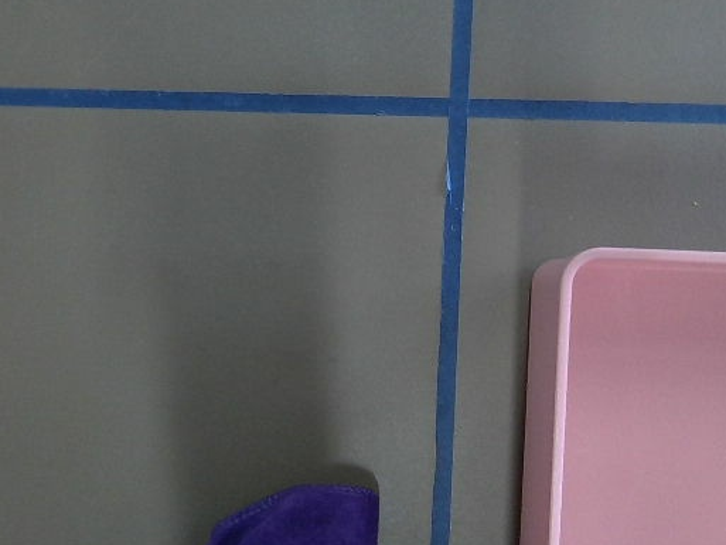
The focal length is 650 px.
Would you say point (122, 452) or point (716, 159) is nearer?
point (716, 159)

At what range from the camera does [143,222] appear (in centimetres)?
36.2

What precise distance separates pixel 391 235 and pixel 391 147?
0.155 ft

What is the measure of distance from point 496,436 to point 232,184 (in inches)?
7.84

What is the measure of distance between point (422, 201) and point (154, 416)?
0.625 ft

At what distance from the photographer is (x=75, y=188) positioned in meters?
0.36

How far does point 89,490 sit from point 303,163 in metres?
0.22

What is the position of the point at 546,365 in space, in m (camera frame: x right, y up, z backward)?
(0.078, -0.040, -0.278)

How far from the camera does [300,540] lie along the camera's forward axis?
337 mm

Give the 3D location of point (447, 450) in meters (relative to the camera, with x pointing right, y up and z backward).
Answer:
(0.047, -0.098, -0.360)

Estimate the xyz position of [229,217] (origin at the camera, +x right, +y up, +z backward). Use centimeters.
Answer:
(-7.3, 3.0, -36.0)

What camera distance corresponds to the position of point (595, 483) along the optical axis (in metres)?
0.35

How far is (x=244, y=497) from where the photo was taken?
36.8cm

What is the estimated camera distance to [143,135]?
360 mm

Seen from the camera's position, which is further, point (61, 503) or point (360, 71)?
point (61, 503)

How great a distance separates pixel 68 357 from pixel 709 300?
351 mm

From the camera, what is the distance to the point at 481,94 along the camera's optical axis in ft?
1.14

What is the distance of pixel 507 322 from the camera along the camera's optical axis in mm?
354

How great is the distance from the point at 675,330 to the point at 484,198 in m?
0.12

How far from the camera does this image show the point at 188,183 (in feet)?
1.18
